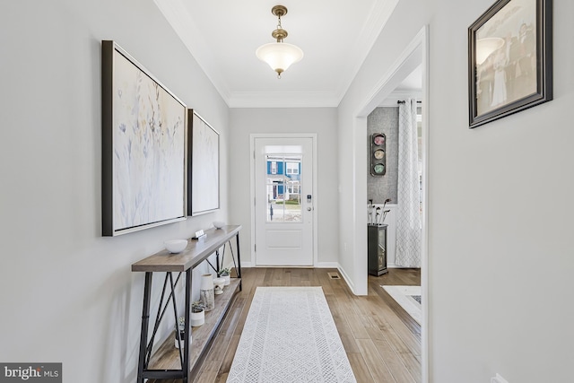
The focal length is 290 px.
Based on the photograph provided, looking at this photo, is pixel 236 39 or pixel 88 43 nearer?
pixel 88 43

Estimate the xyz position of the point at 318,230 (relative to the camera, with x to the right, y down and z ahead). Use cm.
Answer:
(50, 62, 457)

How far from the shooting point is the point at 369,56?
2832 mm

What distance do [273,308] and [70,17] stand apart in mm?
2741

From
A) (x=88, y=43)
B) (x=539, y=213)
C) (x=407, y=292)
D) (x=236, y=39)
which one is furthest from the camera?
(x=407, y=292)

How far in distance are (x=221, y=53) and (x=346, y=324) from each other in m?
3.02

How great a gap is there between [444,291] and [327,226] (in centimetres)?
311

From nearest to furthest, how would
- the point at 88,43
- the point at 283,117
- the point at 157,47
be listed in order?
the point at 88,43 → the point at 157,47 → the point at 283,117

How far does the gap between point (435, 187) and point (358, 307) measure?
1938 mm

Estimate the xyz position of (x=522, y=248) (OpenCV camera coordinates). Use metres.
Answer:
(0.79, 0.19, 0.97)

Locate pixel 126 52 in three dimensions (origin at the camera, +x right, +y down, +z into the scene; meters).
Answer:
(-0.85, -0.74, 1.54)

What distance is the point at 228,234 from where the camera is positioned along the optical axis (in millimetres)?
2797

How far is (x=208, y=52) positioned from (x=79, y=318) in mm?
2706

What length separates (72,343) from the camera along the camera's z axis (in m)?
1.20

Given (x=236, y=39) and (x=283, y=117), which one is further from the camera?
(x=283, y=117)

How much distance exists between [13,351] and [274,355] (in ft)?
5.19

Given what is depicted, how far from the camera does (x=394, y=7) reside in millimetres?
2139

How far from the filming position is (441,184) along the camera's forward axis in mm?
1474

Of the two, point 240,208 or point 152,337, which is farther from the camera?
point 240,208

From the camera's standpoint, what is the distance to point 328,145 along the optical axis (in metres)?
4.54

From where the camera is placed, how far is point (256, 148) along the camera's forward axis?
180 inches

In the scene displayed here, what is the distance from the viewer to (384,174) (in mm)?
4535

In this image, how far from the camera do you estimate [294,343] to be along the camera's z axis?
2295 millimetres
